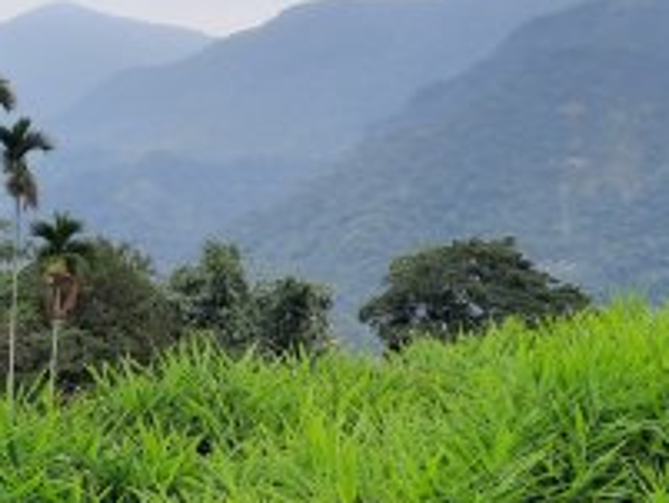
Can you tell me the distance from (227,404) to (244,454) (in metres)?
0.64

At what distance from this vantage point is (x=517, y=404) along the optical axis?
3831mm

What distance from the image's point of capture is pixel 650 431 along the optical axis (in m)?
3.72

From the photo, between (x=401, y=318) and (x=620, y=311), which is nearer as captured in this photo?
(x=620, y=311)

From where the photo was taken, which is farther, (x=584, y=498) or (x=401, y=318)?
(x=401, y=318)

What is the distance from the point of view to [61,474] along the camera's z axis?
12.5 ft

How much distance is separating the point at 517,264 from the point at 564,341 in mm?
38169

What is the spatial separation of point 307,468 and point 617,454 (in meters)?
0.86

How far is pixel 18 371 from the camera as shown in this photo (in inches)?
1183

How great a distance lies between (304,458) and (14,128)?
2488 cm

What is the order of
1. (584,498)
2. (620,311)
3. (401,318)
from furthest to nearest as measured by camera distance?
(401,318) → (620,311) → (584,498)

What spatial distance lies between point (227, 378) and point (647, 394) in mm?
1770

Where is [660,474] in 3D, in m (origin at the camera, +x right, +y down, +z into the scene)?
(0.89, 0.61, 3.60)

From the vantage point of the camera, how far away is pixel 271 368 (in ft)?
17.2

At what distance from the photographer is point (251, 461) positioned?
146 inches

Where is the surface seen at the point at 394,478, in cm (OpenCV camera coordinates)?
(15, 58, 331)

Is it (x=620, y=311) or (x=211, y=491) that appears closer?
(x=211, y=491)

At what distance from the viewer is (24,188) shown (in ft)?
91.7

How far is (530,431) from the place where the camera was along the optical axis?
366 cm

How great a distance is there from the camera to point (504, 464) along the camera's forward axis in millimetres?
3417

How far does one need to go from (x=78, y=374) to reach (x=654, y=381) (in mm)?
26323

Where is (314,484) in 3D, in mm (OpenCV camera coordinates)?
(-55, 624, 3439)

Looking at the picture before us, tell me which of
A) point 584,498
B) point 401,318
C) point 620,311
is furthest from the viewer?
point 401,318
